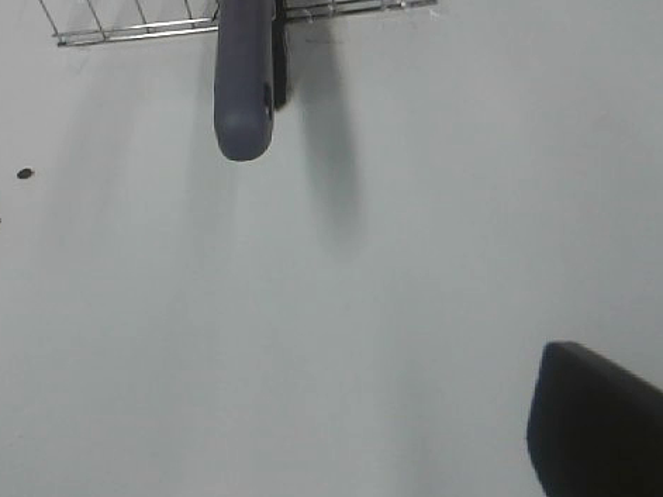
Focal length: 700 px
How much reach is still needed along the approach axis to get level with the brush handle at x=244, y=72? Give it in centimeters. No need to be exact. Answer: Still 24 cm.
